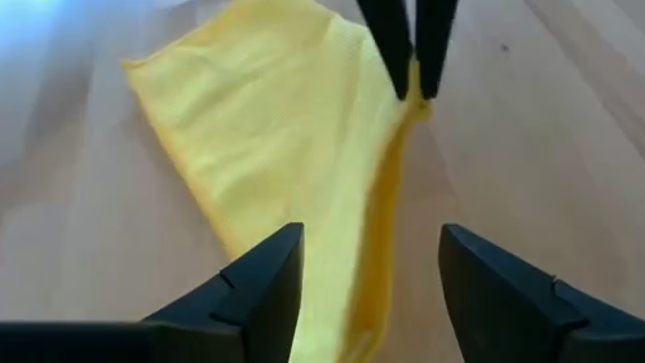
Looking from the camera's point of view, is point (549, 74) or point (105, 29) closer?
point (549, 74)

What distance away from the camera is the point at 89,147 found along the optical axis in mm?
306

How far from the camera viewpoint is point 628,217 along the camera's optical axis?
194 mm

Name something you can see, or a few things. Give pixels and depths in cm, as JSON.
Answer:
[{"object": "yellow microfiber towel", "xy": [269, 131], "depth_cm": 26.6}]

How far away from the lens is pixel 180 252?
0.24m

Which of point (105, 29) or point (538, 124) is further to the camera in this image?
point (105, 29)

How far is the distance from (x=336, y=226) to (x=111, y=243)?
0.463ft

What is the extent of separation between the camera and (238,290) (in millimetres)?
71

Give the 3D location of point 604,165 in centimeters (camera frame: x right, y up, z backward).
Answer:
(14.5, 0.8, -20.9)

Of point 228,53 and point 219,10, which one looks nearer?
point 228,53

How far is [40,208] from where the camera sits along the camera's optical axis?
28.7 cm

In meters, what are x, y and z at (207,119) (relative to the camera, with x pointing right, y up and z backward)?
(-0.077, 0.042, -0.282)

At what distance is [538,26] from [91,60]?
1.159ft

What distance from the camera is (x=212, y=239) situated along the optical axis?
9.53 inches

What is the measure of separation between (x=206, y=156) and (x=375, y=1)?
0.19 m

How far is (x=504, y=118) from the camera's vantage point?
0.775 ft

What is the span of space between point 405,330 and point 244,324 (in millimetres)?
149

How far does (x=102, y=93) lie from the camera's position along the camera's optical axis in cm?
33.4
